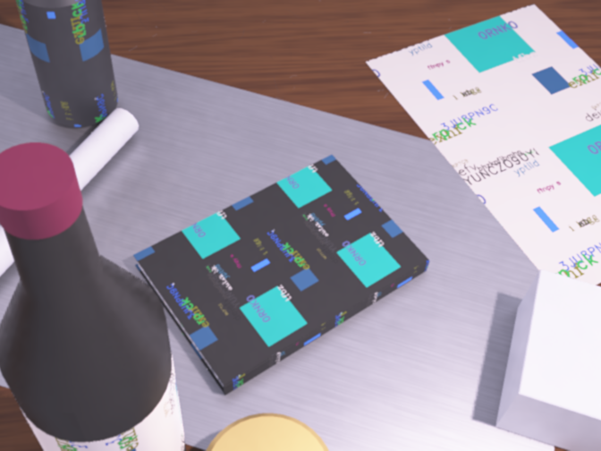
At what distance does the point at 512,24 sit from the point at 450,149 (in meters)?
0.194

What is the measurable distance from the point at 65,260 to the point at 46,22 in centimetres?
34.9

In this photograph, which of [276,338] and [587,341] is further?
[276,338]

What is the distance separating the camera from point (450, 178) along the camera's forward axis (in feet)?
2.229

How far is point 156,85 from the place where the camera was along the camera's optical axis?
72.1cm

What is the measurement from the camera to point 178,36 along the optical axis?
76.1cm

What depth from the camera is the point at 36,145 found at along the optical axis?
0.925 feet

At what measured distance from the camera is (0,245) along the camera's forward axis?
0.582m

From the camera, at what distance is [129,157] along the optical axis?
67.0cm

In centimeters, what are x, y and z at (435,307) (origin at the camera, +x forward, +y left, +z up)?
(60.3, -10.3, -6.3)

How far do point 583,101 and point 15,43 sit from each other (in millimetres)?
535

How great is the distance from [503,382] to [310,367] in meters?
0.140

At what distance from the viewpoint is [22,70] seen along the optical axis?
72.1 cm

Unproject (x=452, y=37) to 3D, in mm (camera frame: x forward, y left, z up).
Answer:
(787, -152, 188)

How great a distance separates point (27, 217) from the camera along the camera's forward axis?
269mm
